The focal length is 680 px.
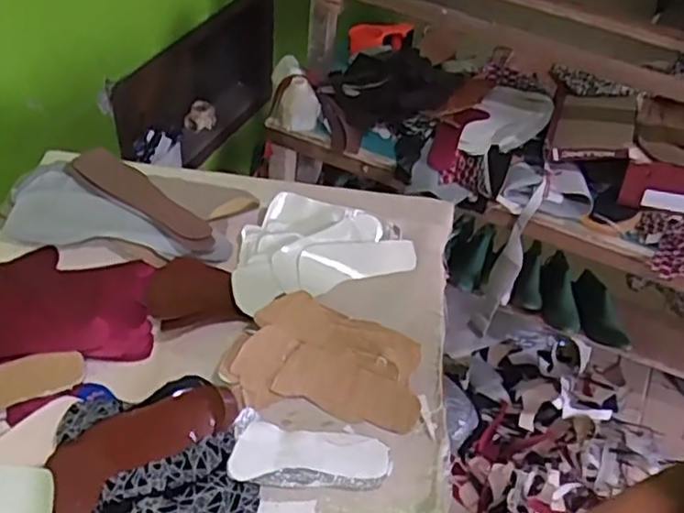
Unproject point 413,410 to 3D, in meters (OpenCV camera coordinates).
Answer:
(0.080, 0.173, 0.765)

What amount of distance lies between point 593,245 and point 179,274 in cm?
74.4

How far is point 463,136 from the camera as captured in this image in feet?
3.979

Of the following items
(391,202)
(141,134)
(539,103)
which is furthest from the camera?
(141,134)

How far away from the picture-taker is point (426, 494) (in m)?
0.728

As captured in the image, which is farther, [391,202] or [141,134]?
[141,134]

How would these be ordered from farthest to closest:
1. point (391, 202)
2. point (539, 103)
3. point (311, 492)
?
point (539, 103) → point (391, 202) → point (311, 492)

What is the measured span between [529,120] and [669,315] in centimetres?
74.5

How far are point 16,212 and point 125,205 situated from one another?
0.448 feet

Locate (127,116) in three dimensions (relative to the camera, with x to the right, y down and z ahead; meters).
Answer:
(-0.465, -0.304, 1.482)

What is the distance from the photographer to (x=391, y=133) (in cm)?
130.1

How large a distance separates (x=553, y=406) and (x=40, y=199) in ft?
4.144

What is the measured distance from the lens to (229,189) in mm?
975

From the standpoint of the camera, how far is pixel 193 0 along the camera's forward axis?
1428mm

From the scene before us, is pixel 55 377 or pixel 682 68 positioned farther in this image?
pixel 682 68

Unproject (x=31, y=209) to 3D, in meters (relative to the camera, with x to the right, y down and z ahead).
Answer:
(-0.404, -0.061, 0.888)

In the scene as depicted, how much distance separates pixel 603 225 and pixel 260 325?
71.6 centimetres

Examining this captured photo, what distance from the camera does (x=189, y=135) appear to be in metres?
1.697

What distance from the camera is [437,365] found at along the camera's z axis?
82.6 cm

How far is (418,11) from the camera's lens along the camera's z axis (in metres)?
1.196

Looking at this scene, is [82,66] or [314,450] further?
[82,66]

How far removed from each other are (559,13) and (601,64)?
0.176 m

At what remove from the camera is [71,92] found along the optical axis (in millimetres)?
1257
